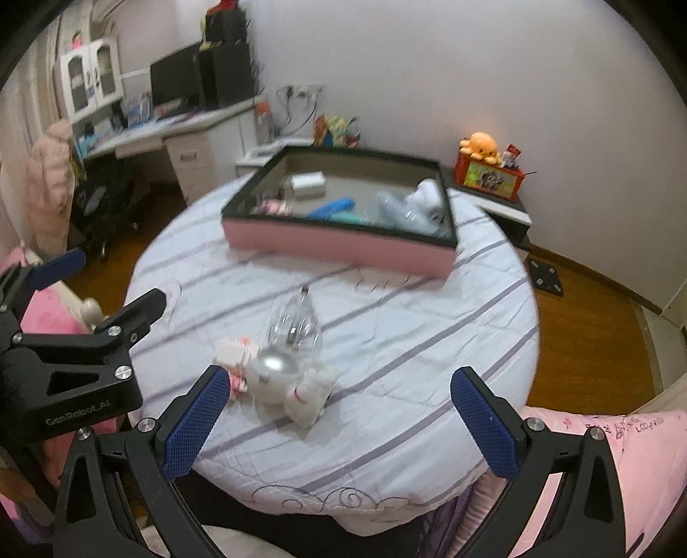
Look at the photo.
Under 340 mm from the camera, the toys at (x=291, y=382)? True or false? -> True
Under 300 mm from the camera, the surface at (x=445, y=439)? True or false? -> True
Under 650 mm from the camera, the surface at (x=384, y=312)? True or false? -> True
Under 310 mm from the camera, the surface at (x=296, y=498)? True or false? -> True
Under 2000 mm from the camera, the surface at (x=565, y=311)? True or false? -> True
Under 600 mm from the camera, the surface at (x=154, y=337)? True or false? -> True
